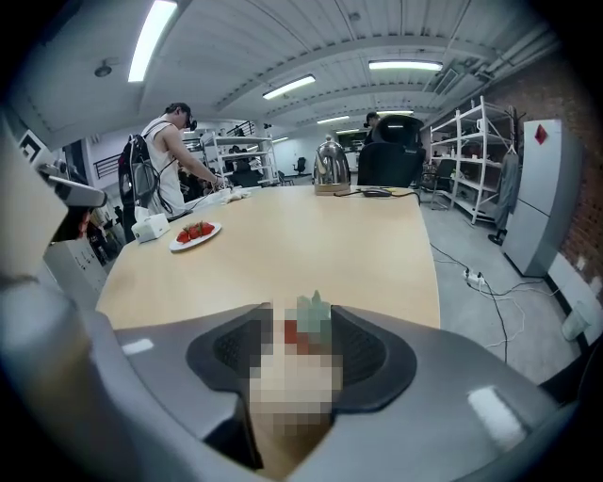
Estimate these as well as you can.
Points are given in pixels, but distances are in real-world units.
(1) Point (299,157) to point (302,179), how far? No need to be exact.
Solution: The distance from point (299,157) to point (302,179) is 0.9 meters.
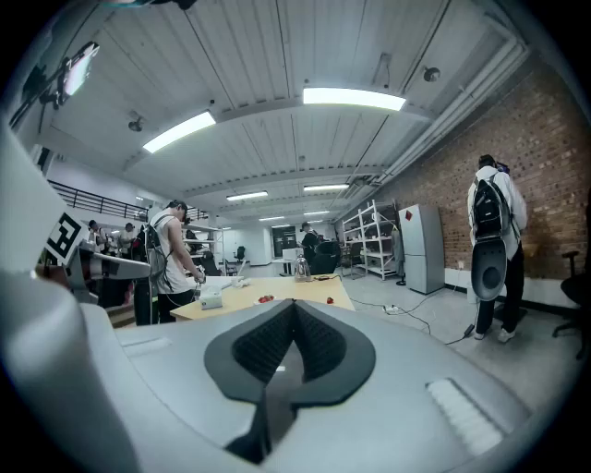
(2) Point (194,140) to point (295,229), how far? No need to be exact.
Solution: The distance from point (194,140) to point (295,229) is 4.3 meters.
